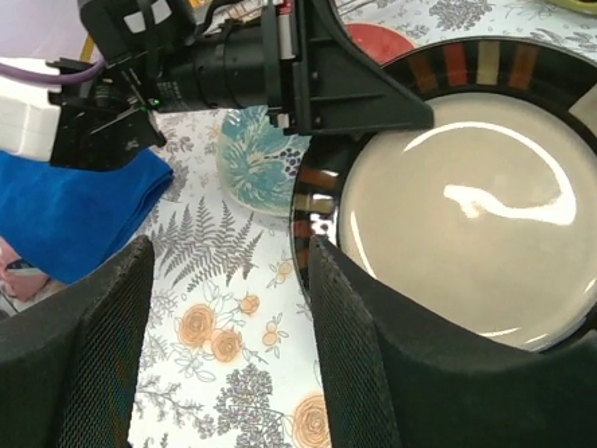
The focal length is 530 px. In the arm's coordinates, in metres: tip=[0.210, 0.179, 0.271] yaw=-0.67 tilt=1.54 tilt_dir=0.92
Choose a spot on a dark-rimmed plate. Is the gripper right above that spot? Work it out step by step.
Dark-rimmed plate: pixel (539, 74)
Spot straight below the gripper: (470, 427)
Error right in the image ≈ 0.107 m
Error up in the image ≈ 0.152 m
Image right, in the arm's axes = (cos(yaw), sin(yaw)) = (cos(-0.67), sin(-0.67)) = (0.784, -0.621)
Image up, in the arm's axes = (-sin(yaw), cos(yaw)) = (0.621, 0.784)
Move = error right × image right + error up × image up = 0.107 × (0.784, -0.621) + 0.152 × (0.621, 0.784) = (0.178, 0.053) m
New position = tip + move = (0.210, 0.179) + (0.178, 0.053) = (0.388, 0.232) m
Distance to move = √(0.178² + 0.053²) = 0.186 m
Lined up (within 0.02 m)? 0.186 ≥ 0.02, so no
